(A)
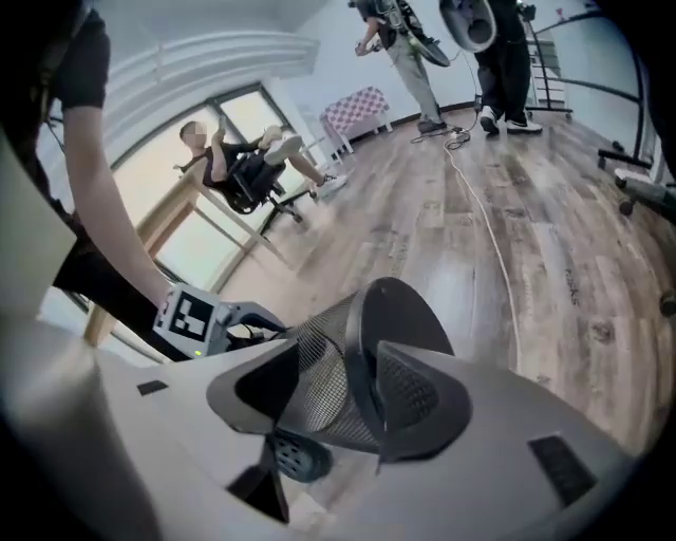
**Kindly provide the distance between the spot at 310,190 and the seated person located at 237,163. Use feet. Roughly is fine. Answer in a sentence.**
Between the spot at 310,190 and the seated person located at 237,163, the distance is 2 feet.

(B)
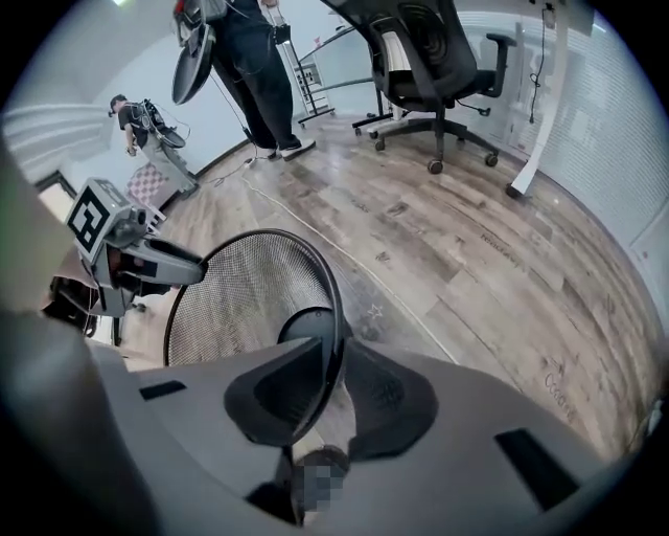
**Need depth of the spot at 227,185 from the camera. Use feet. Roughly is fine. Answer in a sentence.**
The estimated depth of the spot at 227,185 from the camera is 4 feet.

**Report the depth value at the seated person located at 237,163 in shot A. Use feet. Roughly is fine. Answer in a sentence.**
The distance between the camera and the seated person located at 237,163 in shot A comes out to 3 feet.

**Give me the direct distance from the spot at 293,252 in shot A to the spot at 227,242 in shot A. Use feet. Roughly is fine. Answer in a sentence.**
The distance from the spot at 293,252 in shot A to the spot at 227,242 in shot A is 4 feet.

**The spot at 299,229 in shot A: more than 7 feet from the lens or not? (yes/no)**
No

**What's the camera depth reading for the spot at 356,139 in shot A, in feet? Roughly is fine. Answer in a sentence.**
Measured from the camera, the spot at 356,139 in shot A is 9 feet away.

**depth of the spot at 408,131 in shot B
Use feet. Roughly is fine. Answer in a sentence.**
The camera depth at the spot at 408,131 in shot B is 2 feet.

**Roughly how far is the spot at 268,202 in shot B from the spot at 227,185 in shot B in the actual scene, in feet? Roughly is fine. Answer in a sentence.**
The spot at 268,202 in shot B and the spot at 227,185 in shot B are 3 feet apart.

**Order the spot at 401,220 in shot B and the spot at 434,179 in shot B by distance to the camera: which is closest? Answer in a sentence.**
Between the spot at 401,220 in shot B and the spot at 434,179 in shot B, the lens is nearest to the spot at 401,220 in shot B.

